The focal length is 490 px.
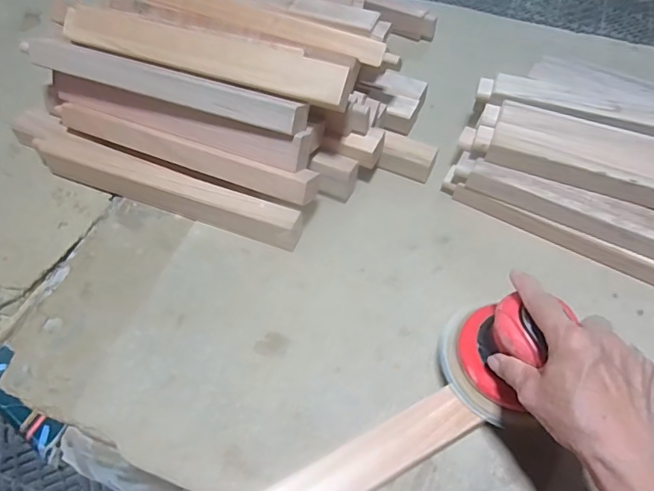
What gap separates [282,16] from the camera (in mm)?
602

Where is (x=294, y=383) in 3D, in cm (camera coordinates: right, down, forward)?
(-3.1, 13.2, 46.3)

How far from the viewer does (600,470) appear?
0.963 feet

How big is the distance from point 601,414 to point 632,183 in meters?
0.293

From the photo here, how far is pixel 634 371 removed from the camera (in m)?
0.328

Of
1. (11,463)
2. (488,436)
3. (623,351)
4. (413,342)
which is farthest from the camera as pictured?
(11,463)

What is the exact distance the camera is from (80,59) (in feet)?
1.790

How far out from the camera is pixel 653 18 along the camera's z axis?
2.108m

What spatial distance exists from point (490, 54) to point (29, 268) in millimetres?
699

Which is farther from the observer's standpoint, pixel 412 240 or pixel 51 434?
pixel 412 240

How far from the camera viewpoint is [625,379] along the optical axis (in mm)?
322

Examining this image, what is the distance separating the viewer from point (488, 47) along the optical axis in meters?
0.761

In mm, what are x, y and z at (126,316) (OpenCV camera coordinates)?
(-207, 73, 498)

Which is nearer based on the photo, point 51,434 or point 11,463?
point 51,434

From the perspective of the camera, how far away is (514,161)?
529 mm

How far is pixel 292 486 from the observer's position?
38.5 centimetres

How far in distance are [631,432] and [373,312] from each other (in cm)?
25.2

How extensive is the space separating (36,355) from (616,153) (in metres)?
0.621

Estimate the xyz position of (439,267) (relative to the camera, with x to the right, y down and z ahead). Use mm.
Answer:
(123, 24, 538)

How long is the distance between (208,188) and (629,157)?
1.474 feet

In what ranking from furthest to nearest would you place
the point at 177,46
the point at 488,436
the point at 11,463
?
the point at 11,463, the point at 177,46, the point at 488,436

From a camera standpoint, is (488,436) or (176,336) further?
(176,336)

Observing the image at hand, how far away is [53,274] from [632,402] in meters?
0.553
